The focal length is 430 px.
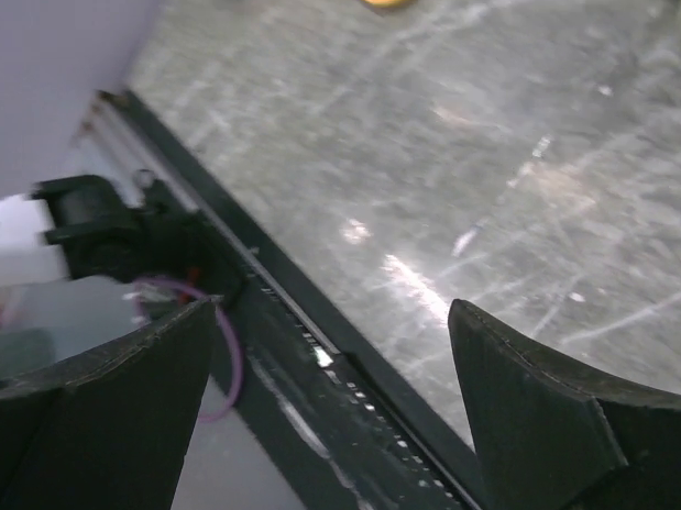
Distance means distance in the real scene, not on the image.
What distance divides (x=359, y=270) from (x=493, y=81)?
18.5 centimetres

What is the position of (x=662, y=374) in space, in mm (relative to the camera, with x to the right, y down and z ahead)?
(200, 74, 262)

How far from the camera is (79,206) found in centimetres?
36.8

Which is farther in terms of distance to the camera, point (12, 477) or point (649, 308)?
point (649, 308)

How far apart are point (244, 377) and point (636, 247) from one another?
0.350 metres

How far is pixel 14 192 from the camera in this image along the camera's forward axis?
62.1cm

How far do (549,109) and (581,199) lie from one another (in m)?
0.070

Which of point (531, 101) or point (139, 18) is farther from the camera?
point (139, 18)

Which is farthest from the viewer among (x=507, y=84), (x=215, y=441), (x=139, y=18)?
(x=139, y=18)

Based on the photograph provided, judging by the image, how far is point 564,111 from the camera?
0.302 meters

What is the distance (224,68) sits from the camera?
488mm

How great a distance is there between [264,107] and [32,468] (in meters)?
0.430

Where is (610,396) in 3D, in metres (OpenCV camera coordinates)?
(0.042, 0.022, 0.066)

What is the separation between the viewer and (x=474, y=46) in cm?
34.0

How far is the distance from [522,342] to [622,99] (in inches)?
10.46

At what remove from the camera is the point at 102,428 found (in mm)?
83

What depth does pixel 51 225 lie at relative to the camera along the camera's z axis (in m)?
0.353

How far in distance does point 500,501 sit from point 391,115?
328 mm

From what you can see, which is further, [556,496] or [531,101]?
[531,101]

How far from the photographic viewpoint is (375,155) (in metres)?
0.379

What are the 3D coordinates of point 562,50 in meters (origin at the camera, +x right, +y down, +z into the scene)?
(0.160, -0.147, 0.306)

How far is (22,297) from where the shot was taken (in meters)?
0.691

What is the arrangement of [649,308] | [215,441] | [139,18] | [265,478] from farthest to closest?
[139,18], [215,441], [265,478], [649,308]
